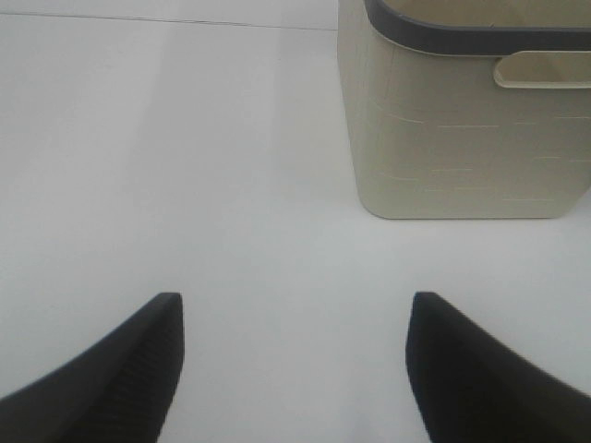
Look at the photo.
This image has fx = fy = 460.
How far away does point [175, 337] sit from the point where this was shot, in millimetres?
112 millimetres.
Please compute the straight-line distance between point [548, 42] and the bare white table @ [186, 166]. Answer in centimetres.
36.0 centimetres.
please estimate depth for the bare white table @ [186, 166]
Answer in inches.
20.2 inches.
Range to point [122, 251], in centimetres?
44.0 centimetres.
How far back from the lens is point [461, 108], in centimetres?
34.9 centimetres.
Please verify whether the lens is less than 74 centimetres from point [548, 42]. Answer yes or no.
Yes.
